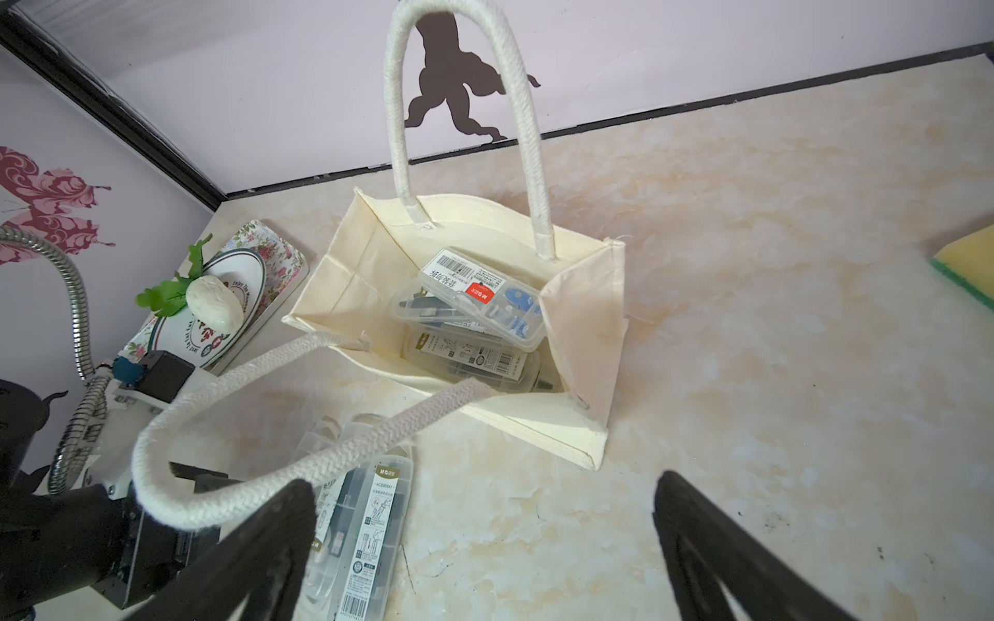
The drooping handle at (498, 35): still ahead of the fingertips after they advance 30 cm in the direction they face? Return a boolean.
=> False
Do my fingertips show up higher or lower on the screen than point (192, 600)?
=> Higher
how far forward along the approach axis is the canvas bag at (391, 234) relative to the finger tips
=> 25.4 cm
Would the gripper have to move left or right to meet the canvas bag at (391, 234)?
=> Left
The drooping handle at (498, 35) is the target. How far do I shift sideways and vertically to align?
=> 0.5 cm right, then 11.8 cm up
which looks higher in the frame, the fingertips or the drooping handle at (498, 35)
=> The drooping handle at (498, 35)
